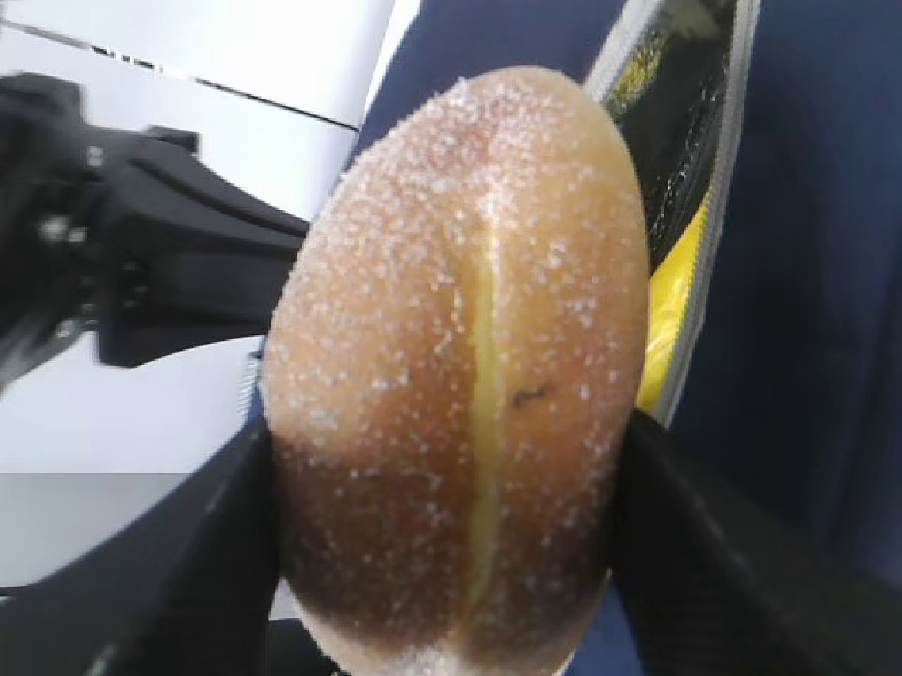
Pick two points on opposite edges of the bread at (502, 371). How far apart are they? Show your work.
True span ≈ 5.9 cm
Edges: (264, 371), (640, 371)
Span in the image = 640 - 264 = 376 px
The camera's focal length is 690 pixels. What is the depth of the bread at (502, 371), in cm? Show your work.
Depth = focal length * true span / span in the image = 690 * 5.9 / 376 = 10.8 cm
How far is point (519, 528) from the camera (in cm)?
10.0
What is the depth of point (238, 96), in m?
0.708
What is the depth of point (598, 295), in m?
0.102
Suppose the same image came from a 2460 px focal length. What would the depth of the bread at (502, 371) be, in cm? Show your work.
Depth = focal length * true span / span in the image = 2460 * 5.9 / 376 = 38.6 cm
